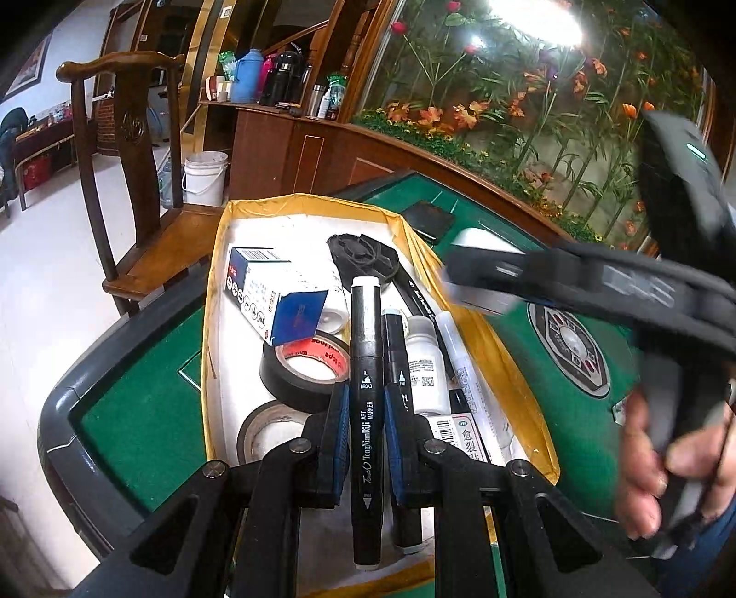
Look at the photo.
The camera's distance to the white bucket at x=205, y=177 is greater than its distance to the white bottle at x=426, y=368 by 1.24 m.
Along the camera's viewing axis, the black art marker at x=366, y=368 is 0.12 m out.
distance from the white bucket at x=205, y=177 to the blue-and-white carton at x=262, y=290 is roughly 1.79 m
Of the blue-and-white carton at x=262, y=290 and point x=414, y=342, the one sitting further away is point x=414, y=342.
